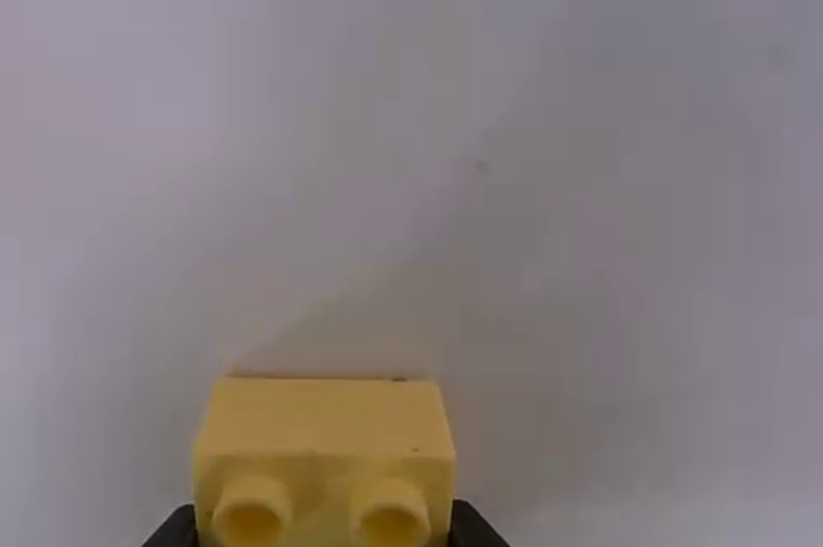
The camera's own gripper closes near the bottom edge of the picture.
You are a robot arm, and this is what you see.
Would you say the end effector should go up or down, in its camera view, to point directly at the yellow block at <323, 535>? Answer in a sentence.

In this camera frame, the fingers aim at the yellow block at <323, 535> once they move up.

